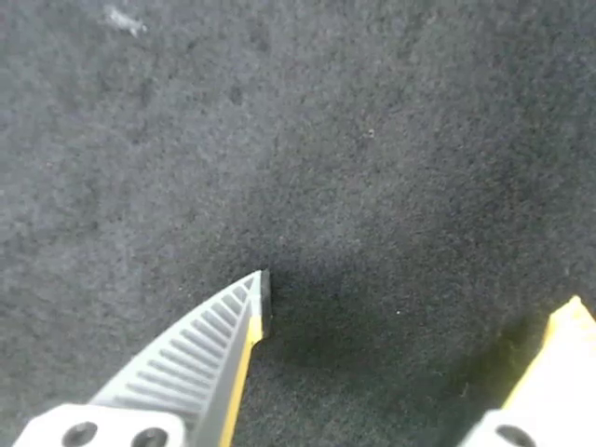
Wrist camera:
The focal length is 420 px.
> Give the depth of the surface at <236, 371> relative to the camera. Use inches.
3.7
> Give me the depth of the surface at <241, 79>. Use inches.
4.2
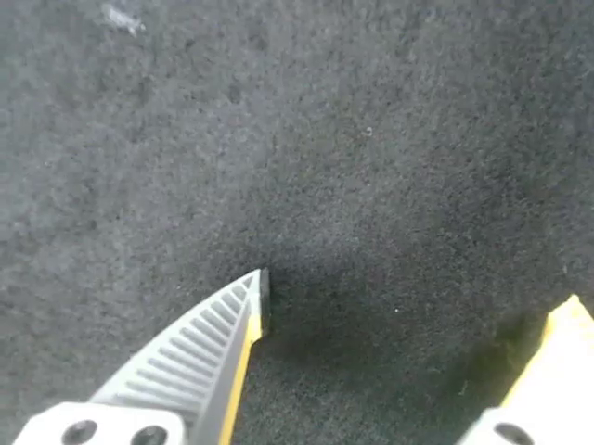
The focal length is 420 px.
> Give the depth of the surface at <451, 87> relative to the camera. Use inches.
4.3
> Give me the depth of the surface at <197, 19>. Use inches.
4.1
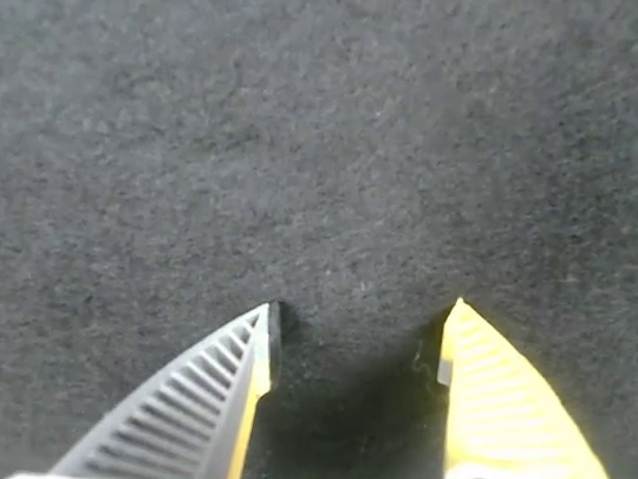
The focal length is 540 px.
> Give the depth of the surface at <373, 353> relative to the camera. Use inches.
4.8
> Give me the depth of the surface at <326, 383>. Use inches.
4.9
